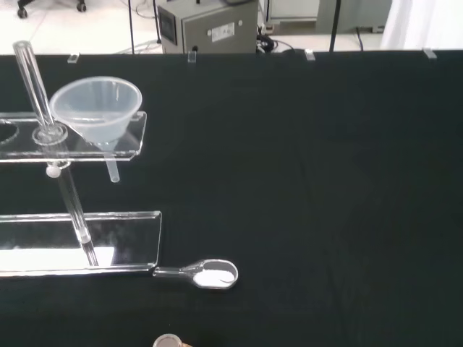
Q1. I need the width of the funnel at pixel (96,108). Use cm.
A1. Looks like 7.9 centimetres.

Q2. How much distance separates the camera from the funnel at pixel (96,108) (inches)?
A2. About 18.9 inches from the camera.

